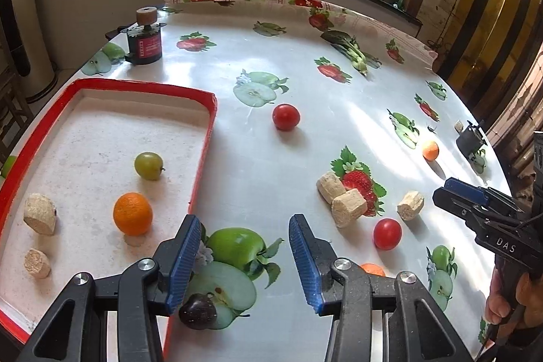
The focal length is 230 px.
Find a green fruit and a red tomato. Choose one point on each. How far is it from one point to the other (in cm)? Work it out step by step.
Green fruit: pixel (235, 246), depth ≈ 18.9 cm
Red tomato: pixel (387, 229), depth ≈ 18.8 cm
Offset across the image ≈ 14.8 cm
Depth offset = 18.9 − 18.8 = 0.1 cm
Straight-line distance = √(offset across the image² + depth offset²) = √(14.8² + 0.1²) = 14.8 cm
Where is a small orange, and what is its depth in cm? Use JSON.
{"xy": [133, 214], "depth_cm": 15.9}
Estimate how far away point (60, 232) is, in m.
0.158
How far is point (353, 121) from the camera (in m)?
0.316
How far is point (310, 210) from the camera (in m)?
0.220
